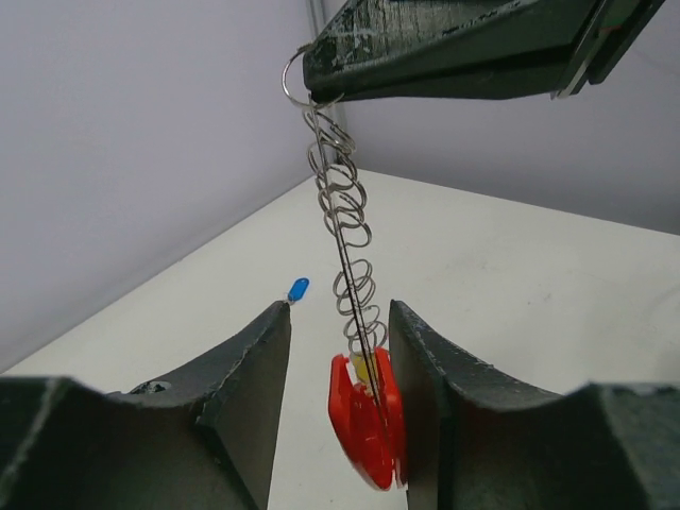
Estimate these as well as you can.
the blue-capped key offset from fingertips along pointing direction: 256 mm
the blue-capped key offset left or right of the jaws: 66 mm to the left
